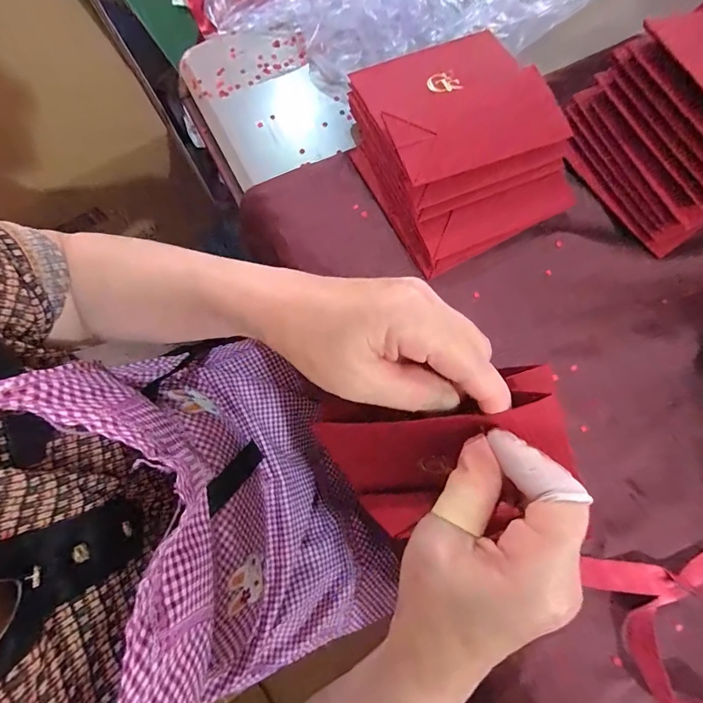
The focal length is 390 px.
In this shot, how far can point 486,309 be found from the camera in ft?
1.108

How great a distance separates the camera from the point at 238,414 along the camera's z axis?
47.3 cm

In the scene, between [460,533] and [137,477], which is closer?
[460,533]

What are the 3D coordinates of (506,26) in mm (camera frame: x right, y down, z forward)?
(149, -313, 377)

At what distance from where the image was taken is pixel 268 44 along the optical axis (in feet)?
1.268

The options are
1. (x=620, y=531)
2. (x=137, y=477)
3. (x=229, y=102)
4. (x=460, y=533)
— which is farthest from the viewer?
(x=229, y=102)

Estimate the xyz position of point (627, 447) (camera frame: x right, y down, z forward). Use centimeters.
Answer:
(22.0, 7.6, 31.1)

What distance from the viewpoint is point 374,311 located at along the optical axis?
0.172 meters

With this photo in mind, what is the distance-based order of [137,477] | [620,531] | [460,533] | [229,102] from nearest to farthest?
[460,533]
[137,477]
[620,531]
[229,102]

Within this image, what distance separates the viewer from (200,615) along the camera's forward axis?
24.8 cm

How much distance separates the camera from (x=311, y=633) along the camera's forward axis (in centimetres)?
44.2

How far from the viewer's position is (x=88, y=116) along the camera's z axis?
515mm

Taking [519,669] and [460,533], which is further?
[519,669]

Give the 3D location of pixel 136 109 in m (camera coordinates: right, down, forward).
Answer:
(-0.295, -0.332, 0.538)

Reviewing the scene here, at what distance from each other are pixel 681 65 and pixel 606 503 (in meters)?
0.333

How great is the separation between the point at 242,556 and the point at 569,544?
1.025 feet

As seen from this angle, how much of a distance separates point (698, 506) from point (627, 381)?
106 mm

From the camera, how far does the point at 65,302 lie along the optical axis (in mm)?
265

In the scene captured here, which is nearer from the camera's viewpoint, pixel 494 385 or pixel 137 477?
pixel 494 385

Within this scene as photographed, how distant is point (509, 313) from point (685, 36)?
0.240 metres

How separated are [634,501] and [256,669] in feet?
1.343

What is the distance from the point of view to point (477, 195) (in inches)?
12.53

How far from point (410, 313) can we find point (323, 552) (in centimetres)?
41.0
